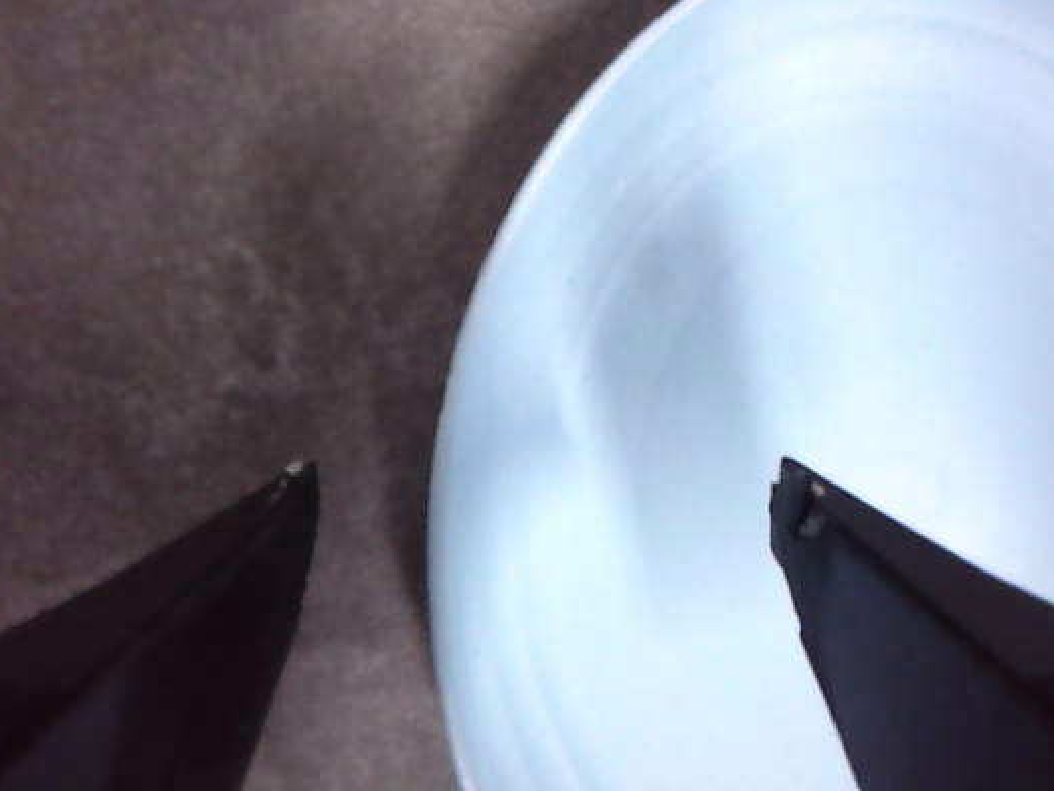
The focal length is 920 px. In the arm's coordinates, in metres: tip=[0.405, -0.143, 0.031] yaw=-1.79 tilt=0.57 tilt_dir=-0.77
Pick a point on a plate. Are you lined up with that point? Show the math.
Plate: at (846, 229)
Where the gripper would land: (514, 486)
Offset right in the image ~ 0.064 m
Offset up in the image ~ 0.046 m
Image right, in the arm's axes = (cos(yaw), sin(yaw)) = (cos(-1.79), sin(-1.79)) = (-0.217, -0.976)
Image up, in the arm's axes = (-sin(yaw), cos(yaw)) = (0.976, -0.217)
Move = offset right * image right + offset up * image up = 0.064 * (-0.217, -0.976) + 0.046 * (0.976, -0.217) = (0.031, -0.072) m
Target = tip + move = (0.405, -0.143) + (0.031, -0.072) = (0.436, -0.215) m
Length of the move = sqrt(0.031**2 + (-0.072)**2) = 0.078 m
Lined up (within 0.02 m)? 0.078 >= 0.02, so no
